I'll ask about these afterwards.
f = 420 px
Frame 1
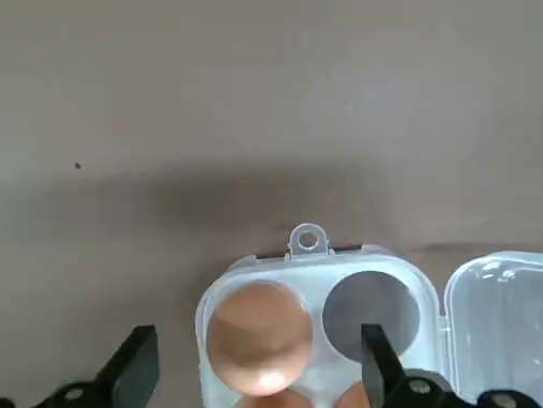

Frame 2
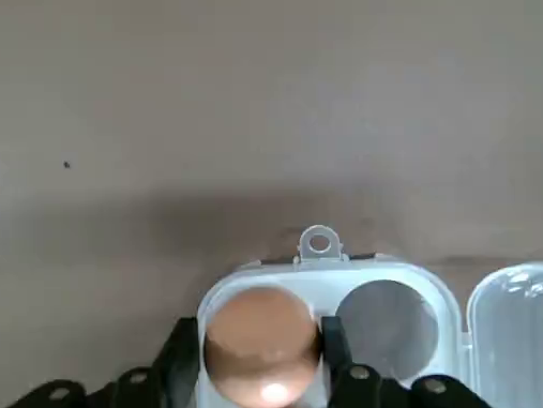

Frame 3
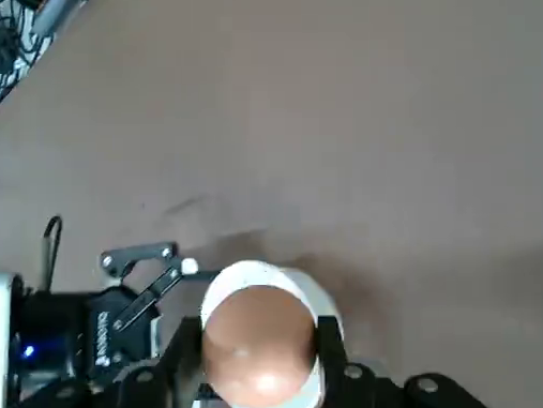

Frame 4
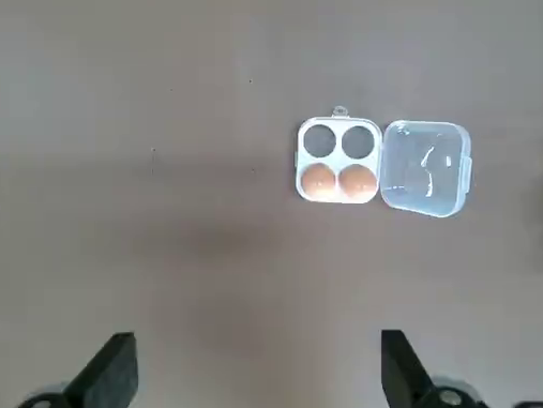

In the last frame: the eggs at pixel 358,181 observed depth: 50.2 centimeters.
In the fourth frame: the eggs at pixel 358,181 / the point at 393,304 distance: 19.2 centimeters.
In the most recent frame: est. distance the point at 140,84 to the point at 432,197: 39.3 centimeters.
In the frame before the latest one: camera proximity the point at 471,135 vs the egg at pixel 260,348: The egg at pixel 260,348.
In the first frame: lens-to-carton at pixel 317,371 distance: 18.4 centimeters.
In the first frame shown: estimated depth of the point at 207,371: 18.1 centimeters.
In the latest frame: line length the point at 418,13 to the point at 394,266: 32.7 centimeters.
